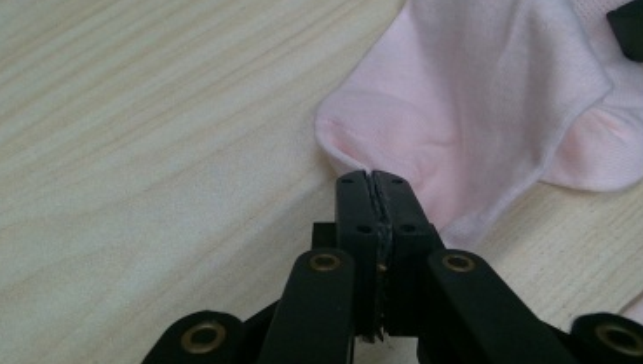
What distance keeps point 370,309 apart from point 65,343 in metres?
0.09

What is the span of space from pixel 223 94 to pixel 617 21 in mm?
133

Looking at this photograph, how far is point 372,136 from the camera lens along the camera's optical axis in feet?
0.33

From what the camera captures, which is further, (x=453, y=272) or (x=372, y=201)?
(x=372, y=201)

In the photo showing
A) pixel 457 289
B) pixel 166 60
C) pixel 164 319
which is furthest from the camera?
pixel 166 60

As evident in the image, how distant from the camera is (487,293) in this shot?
0.06 metres

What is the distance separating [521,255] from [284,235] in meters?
0.07

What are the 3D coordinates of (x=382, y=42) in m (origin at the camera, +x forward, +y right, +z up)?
(0.128, 0.021, 0.047)

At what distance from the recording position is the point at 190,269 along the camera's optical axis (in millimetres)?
110

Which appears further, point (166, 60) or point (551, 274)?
point (166, 60)

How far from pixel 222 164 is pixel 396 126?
5.5 cm

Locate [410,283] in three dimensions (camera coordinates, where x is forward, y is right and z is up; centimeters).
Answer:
(7.3, 1.7, -2.0)

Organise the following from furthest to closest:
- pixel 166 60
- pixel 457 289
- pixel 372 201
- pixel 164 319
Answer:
pixel 166 60
pixel 164 319
pixel 372 201
pixel 457 289

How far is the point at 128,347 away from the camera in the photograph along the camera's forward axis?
0.10 m

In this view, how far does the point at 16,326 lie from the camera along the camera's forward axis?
0.348 ft

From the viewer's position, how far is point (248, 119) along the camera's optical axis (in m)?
0.12

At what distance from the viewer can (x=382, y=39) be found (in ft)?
0.42

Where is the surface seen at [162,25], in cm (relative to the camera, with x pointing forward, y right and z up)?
(13.5, -5.5, 5.5)

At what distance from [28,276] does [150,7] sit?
96 mm

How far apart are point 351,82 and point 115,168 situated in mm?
79

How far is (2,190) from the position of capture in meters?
0.12

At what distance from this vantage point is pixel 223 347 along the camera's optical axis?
0.06 meters
